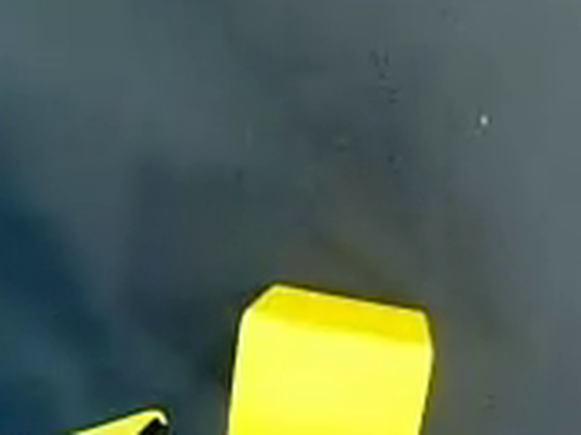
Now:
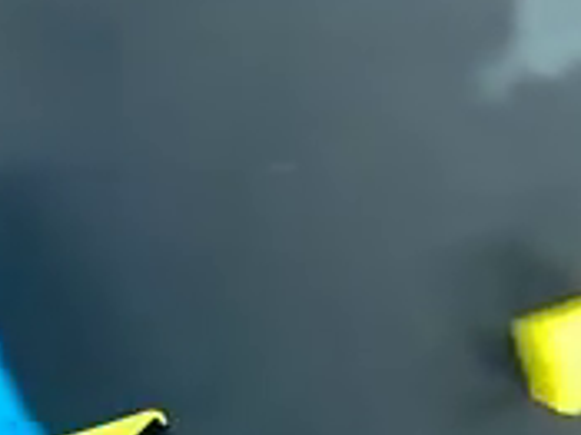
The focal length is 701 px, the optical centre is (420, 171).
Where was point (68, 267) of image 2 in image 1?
[76, 275]
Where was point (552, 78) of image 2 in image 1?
out of view
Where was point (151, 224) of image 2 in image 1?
[225, 213]
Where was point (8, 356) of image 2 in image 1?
out of view
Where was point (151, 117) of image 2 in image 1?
[235, 20]
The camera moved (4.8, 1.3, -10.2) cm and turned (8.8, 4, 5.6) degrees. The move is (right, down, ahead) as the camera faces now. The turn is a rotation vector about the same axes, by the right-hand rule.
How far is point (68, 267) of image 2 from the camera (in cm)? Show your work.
Match in image 1: (76, 275)
Lens distortion: too large to triangulate
Estimated depth ≈ 22.0 cm
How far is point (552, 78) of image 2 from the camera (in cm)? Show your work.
Match in image 1: out of view, so can't triangulate
Estimated depth ≈ 25.4 cm
